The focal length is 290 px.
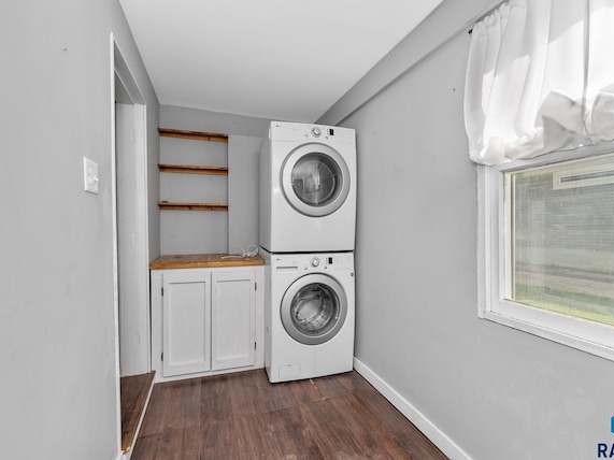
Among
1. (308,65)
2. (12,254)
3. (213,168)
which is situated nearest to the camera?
(12,254)

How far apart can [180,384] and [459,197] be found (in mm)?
2325

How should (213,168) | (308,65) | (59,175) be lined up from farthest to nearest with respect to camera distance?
(213,168), (308,65), (59,175)

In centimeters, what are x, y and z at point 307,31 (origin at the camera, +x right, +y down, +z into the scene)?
(0, -121, 177)

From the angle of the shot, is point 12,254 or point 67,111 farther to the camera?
point 67,111

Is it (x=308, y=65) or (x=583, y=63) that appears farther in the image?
(x=308, y=65)

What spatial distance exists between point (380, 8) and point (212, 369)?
269 cm

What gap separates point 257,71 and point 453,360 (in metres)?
2.31

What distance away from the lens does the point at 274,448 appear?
1.59 metres

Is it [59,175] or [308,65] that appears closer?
[59,175]

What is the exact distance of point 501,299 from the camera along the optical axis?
4.36 ft

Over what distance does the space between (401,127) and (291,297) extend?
4.73ft

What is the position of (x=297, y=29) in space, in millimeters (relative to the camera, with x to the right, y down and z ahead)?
(-60, -1207, 1754)

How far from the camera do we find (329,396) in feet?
6.88

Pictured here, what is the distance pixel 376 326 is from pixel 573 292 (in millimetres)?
1308

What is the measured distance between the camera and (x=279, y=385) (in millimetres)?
2236

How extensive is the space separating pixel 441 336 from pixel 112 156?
1904 mm

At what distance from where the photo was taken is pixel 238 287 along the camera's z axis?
239cm

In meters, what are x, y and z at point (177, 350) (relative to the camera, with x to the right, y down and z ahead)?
(-1.00, 0.93, 2.23)

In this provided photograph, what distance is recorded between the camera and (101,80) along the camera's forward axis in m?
1.20

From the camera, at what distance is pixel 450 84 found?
156 cm

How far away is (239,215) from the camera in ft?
9.87

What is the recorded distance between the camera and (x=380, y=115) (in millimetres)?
2168
